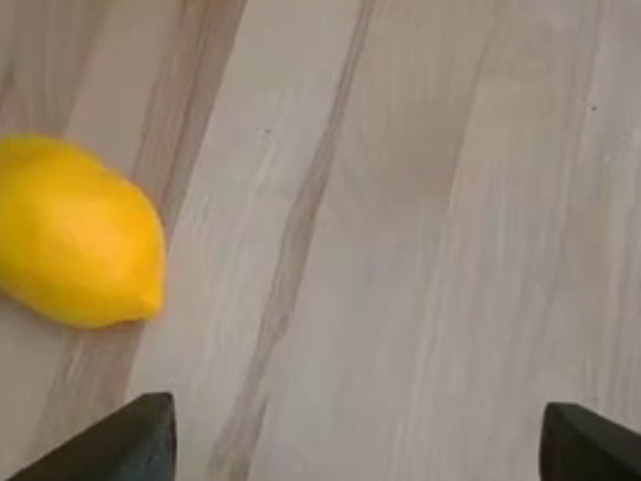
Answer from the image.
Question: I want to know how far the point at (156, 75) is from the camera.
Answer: 284 millimeters.

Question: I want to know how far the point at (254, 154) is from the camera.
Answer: 284 millimeters.

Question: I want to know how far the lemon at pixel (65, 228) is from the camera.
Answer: 218 millimeters.

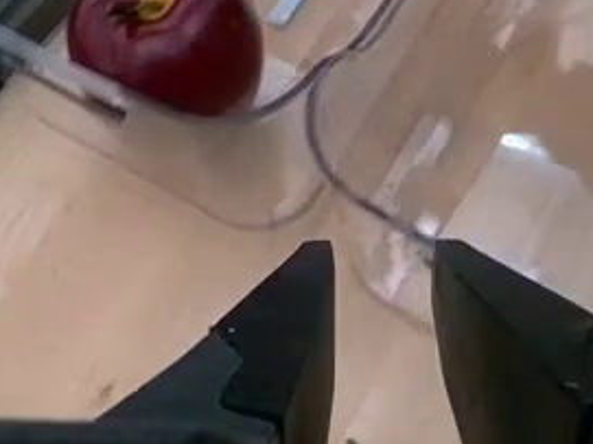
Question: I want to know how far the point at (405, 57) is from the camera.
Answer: 317 millimeters.

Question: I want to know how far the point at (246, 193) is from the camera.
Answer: 298 millimeters.

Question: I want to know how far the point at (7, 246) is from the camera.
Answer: 299 millimeters.

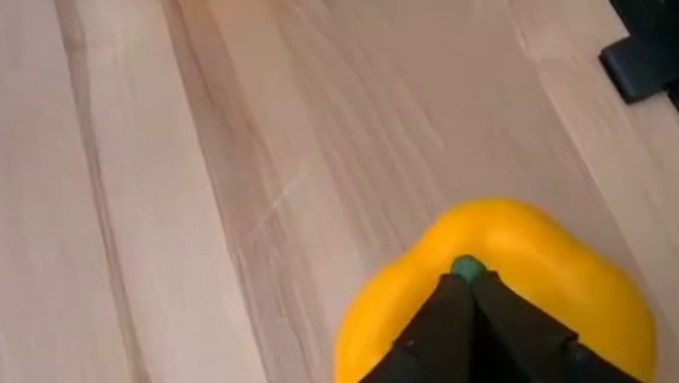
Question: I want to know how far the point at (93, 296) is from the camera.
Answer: 221 millimeters.

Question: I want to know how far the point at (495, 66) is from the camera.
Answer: 222 millimeters.

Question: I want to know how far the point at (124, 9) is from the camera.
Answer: 268 millimeters.

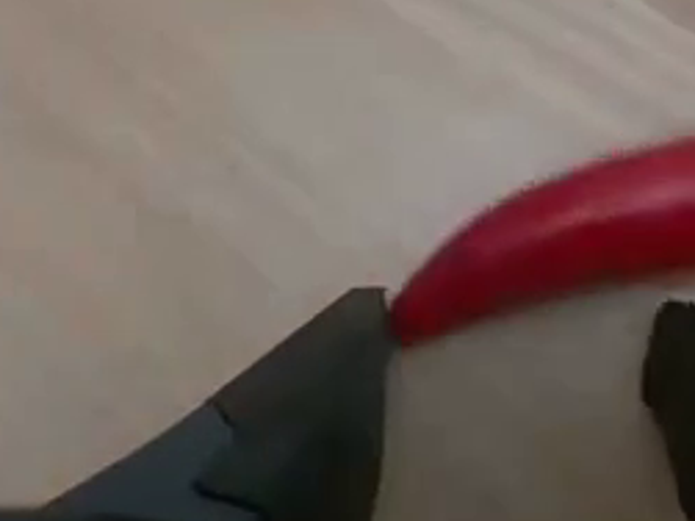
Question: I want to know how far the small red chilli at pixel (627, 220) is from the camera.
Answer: 98 millimeters.

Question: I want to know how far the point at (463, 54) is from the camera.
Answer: 117 millimeters.

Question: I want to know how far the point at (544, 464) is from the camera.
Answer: 109 millimeters.

